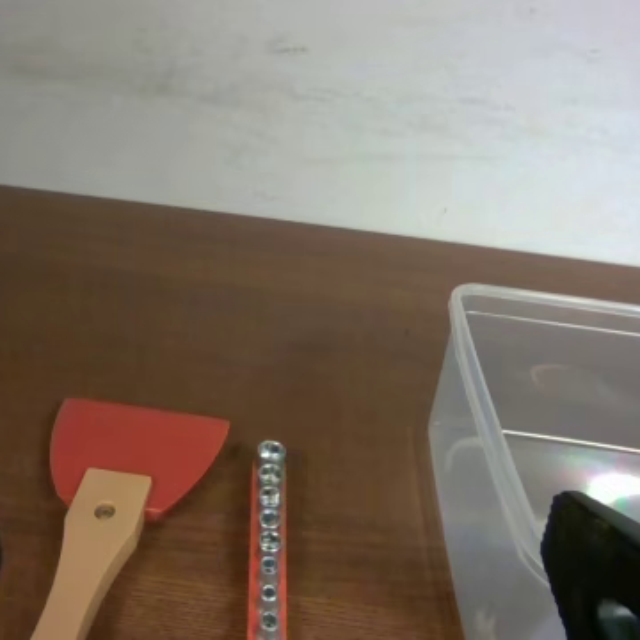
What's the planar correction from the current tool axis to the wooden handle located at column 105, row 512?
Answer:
Left by 8.1 centimetres and down by 13.2 centimetres.
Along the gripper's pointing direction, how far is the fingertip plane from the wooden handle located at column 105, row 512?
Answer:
13.7 centimetres.
